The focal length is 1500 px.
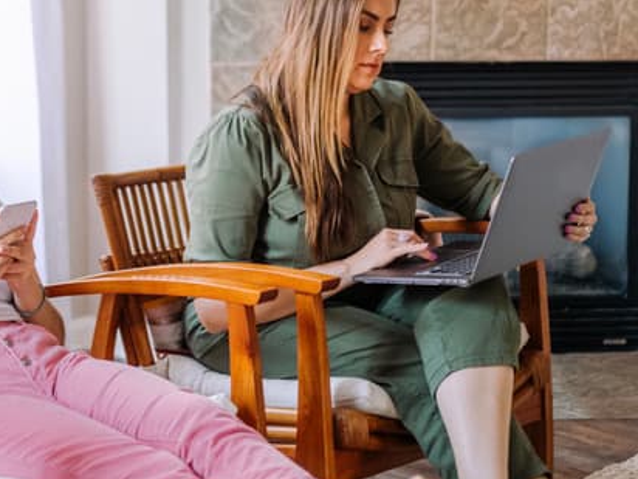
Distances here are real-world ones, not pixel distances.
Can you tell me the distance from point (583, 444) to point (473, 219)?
73cm

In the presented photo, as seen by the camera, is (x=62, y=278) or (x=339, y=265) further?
(x=62, y=278)

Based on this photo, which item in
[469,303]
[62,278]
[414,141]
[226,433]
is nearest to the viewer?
[226,433]

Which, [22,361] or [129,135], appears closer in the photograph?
[22,361]

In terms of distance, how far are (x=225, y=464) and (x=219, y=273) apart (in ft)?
1.58

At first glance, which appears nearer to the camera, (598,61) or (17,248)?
(17,248)

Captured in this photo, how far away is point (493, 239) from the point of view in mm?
2302

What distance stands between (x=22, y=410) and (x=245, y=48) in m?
2.08

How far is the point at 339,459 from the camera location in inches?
91.9

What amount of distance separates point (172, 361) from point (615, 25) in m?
1.98

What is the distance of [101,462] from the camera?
6.29 ft

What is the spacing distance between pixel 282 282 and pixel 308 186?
0.26 meters

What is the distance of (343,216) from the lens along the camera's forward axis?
8.34ft

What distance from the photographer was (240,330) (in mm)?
2225

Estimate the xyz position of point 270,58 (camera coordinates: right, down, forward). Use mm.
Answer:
(-84, -310, 2570)

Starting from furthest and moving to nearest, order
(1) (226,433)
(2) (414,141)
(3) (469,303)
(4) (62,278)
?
(4) (62,278), (2) (414,141), (3) (469,303), (1) (226,433)

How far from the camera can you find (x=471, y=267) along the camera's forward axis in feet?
7.91

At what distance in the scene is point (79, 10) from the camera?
3.94 m

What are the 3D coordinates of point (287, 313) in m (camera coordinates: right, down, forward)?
(-0.05, 0.12, 2.44)

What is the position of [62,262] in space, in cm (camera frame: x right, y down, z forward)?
(-66, 6, 385)

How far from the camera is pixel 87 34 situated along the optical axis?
3955 mm

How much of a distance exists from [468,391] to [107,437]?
59 cm

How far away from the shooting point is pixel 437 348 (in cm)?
233
